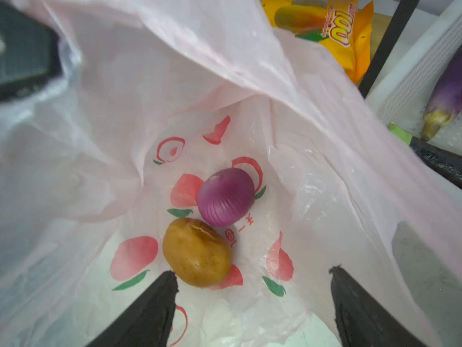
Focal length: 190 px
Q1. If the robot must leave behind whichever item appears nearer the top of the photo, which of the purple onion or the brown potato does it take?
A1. The brown potato

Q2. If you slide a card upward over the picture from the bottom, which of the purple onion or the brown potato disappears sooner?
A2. The brown potato

